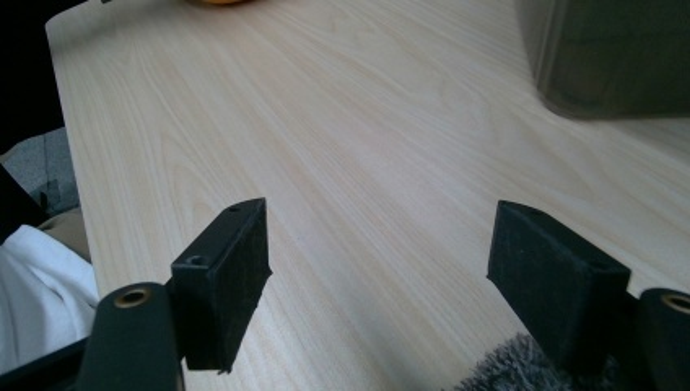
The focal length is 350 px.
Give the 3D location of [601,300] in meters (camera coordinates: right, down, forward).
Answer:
(0.048, 0.020, 0.066)

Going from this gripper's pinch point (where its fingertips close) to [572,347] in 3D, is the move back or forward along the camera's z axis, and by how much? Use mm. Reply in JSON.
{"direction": "back", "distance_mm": 42}

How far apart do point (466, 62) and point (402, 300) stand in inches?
7.08

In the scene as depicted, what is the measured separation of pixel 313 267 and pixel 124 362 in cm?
13.4

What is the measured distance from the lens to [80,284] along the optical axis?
29.4 cm

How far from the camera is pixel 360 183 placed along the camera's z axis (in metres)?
0.207

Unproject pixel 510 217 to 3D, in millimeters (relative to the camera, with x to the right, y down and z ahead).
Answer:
(43, 5, 90)

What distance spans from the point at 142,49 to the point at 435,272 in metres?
0.365

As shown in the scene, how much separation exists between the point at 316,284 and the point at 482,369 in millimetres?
83

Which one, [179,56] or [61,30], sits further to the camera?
[61,30]

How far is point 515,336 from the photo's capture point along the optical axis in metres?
0.145

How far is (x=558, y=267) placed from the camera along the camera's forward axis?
73 millimetres

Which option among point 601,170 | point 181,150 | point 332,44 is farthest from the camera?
point 332,44

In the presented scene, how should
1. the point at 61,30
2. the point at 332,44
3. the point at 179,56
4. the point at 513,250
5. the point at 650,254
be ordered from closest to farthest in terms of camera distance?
the point at 513,250, the point at 650,254, the point at 332,44, the point at 179,56, the point at 61,30

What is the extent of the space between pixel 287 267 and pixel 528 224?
128mm

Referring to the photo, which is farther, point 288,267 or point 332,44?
point 332,44

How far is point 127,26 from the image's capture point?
0.398 meters

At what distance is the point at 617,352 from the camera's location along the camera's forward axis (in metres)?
0.066

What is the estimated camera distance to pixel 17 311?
0.257m

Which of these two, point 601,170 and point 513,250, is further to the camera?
point 601,170

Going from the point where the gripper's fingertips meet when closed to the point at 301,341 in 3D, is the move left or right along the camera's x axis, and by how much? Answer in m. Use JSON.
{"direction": "left", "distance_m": 0.028}

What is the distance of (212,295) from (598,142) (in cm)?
21.4

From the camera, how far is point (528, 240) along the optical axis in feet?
0.274

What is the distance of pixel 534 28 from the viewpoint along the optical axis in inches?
8.81

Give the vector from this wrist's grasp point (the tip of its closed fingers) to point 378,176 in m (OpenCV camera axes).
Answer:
(0.011, -0.020, 0.096)

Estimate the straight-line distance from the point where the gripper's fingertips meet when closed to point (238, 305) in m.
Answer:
0.051

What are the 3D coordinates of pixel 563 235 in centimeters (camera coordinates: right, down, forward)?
(4.8, 0.8, 7.7)
